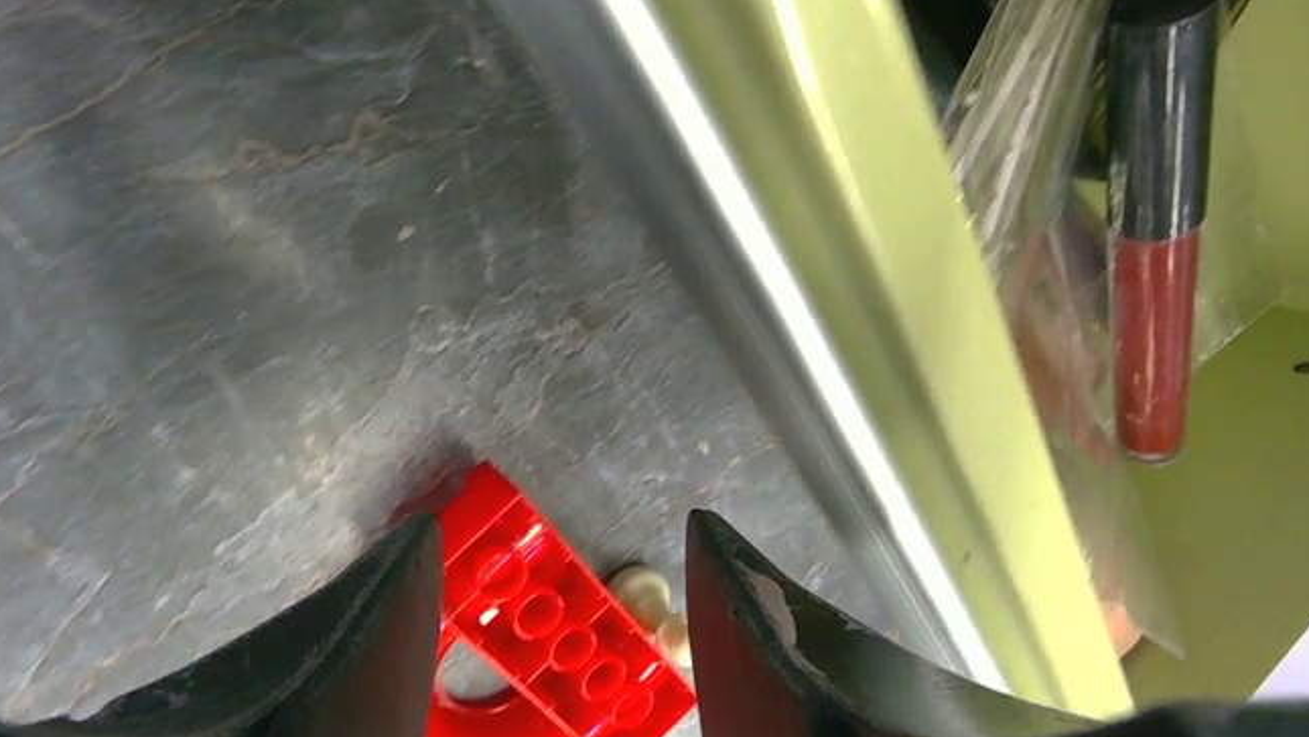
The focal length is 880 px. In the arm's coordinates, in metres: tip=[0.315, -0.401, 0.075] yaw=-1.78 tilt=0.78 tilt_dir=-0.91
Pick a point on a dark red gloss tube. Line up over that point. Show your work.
Dark red gloss tube: at (1163, 11)
Going straight down, the gripper lands at: (413, 431)
Error right in the picture ≈ 0.066 m
Error up in the picture ≈ 0.080 m
Picture right, in the arm's axes = (cos(yaw), sin(yaw)) = (cos(-1.78), sin(-1.78)) = (-0.208, -0.978)
Picture up, in the arm's axes = (-sin(yaw), cos(yaw)) = (0.978, -0.208)
Move = error right × picture right + error up × picture up = 0.066 × (-0.208, -0.978) + 0.080 × (0.978, -0.208) = (0.065, -0.081) m
Goal = tip + move = (0.315, -0.401) + (0.065, -0.081) = (0.380, -0.482) m
Length of the move = √(0.065² + (-0.081)²) = 0.104 m
Lined up before the move (within 0.02 m)? 0.104 ≥ 0.02, so no
